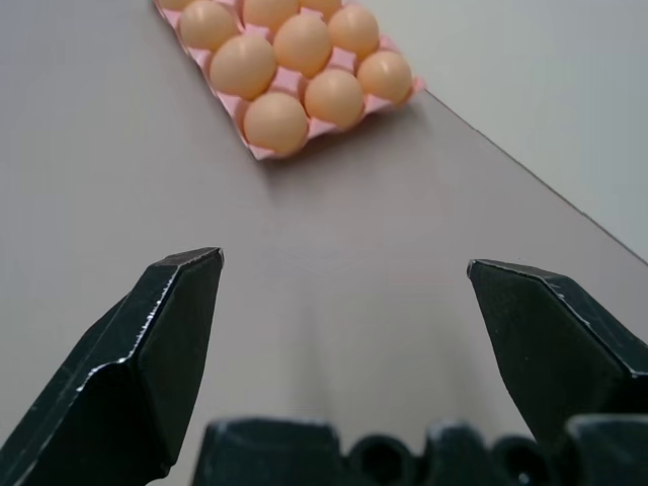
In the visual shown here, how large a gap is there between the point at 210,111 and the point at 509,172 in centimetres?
21.9

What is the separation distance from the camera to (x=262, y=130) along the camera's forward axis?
24.1 centimetres

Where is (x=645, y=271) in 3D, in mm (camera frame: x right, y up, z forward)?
(198, -17, 239)

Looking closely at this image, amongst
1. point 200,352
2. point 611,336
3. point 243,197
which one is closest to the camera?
point 611,336

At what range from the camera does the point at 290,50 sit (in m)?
0.264

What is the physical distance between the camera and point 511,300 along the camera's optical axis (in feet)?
0.276

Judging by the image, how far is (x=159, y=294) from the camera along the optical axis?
67 millimetres

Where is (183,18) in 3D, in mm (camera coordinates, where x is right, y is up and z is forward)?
(-94, 156, 274)

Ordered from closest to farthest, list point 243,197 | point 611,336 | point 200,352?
point 611,336
point 200,352
point 243,197

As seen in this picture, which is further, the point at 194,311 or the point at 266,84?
the point at 266,84

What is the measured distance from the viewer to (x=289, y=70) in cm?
26.5

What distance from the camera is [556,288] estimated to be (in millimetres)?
72

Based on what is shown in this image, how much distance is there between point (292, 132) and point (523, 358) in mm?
195

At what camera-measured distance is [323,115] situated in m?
0.252

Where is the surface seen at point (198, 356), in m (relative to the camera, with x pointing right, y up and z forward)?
(-0.024, -0.023, 0.081)

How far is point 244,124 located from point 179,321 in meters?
0.202

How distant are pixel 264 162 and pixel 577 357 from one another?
235 millimetres

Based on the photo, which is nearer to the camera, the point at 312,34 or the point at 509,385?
the point at 509,385

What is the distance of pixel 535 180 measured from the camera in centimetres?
27.3

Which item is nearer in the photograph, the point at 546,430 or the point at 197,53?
the point at 546,430

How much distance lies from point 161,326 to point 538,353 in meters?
0.068

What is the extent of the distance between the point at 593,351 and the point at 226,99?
249 mm

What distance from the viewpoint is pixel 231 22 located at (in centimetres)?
27.8
